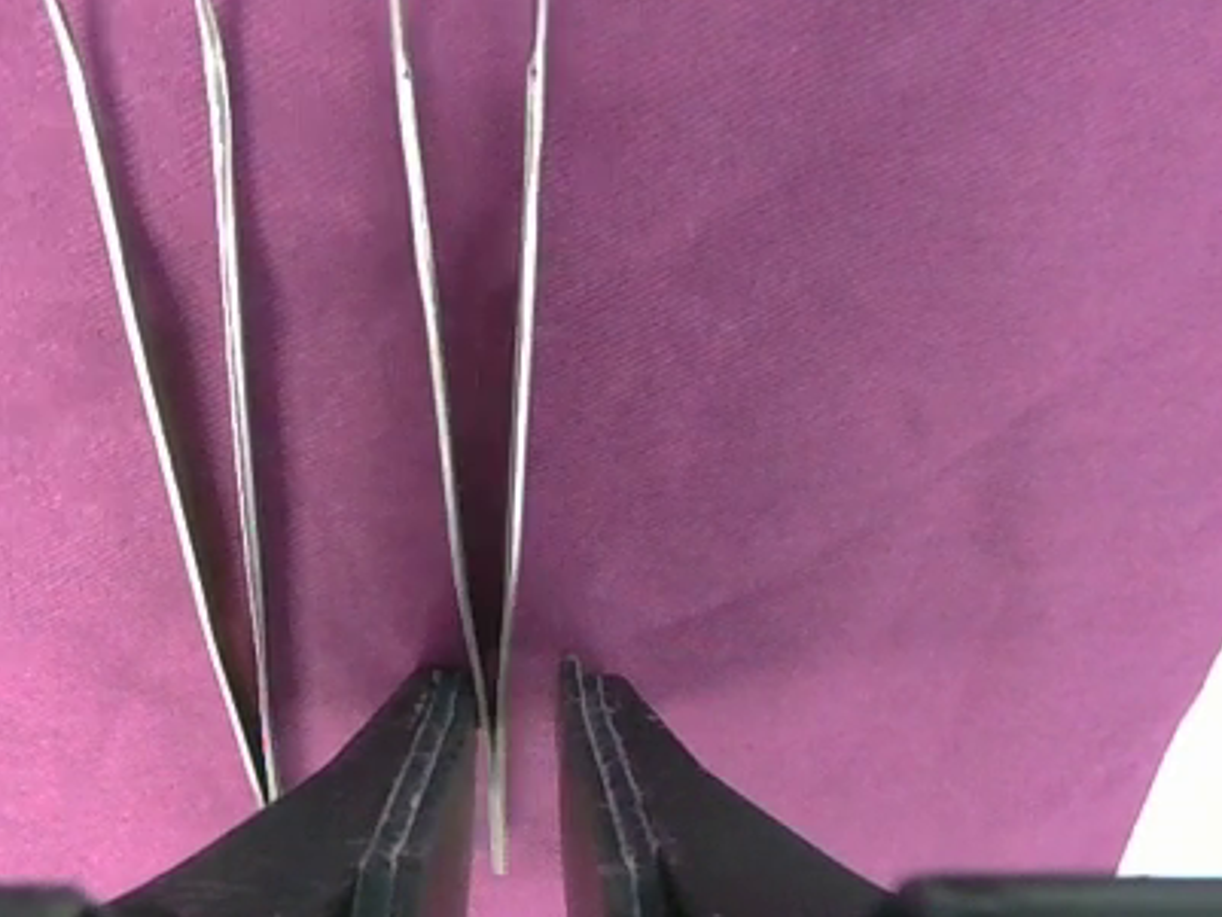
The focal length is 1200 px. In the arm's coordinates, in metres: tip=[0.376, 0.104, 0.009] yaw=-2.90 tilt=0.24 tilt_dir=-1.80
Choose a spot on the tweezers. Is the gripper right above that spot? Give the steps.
Tweezers: at (251, 699)
Where the gripper would land: (494, 680)
Gap right in the picture ~ -0.029 m
Gap up in the picture ~ 0.003 m
Picture right, in the arm's axes = (cos(yaw), sin(yaw)) = (cos(-2.90), sin(-2.90)) = (-0.971, -0.239)
Picture up, in the arm's axes = (-sin(yaw), cos(yaw)) = (0.239, -0.971)
Move = gap right * picture right + gap up * picture up = -0.029 * (-0.971, -0.239) + 0.003 * (0.239, -0.971) = (0.029, 0.004) m
Goal = tip + move = (0.376, 0.104) + (0.029, 0.004) = (0.405, 0.108) m
Distance to move = sqrt(0.029**2 + 0.004**2) = 0.029 m
Lined up (within 0.02 m)? 0.029 >= 0.02, so no
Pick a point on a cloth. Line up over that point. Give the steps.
Cloth: at (1001, 150)
Where the gripper would land: (494, 680)
Gap right in the picture ~ 0.047 m
Gap up in the picture ~ 0.067 m
Picture right, in the arm's axes = (cos(yaw), sin(yaw)) = (cos(-2.90), sin(-2.90)) = (-0.971, -0.239)
Picture up, in the arm's axes = (-sin(yaw), cos(yaw)) = (0.239, -0.971)
Move = gap right * picture right + gap up * picture up = 0.047 * (-0.971, -0.239) + 0.067 * (0.239, -0.971) = (-0.030, -0.076) m
Goal = tip + move = (0.376, 0.104) + (-0.030, -0.076) = (0.346, 0.028) m
Distance to move = sqrt((-0.030)**2 + (-0.076)**2) = 0.082 m
Lined up before the move (within 0.02 m)? 0.082 >= 0.02, so no
